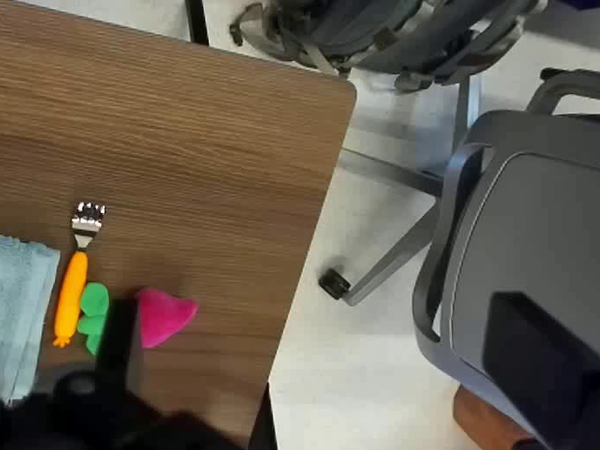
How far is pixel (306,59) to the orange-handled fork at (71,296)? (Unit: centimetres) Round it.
I'd say 79 centimetres.
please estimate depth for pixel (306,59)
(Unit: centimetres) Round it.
Maybe 123 centimetres.
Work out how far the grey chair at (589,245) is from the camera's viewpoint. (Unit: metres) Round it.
0.89 metres from the camera.
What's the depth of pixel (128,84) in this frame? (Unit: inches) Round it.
Pixel (128,84) sits about 21 inches away.
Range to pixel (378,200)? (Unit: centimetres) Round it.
It's 152 centimetres away.
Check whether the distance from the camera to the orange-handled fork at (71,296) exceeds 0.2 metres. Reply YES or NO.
YES
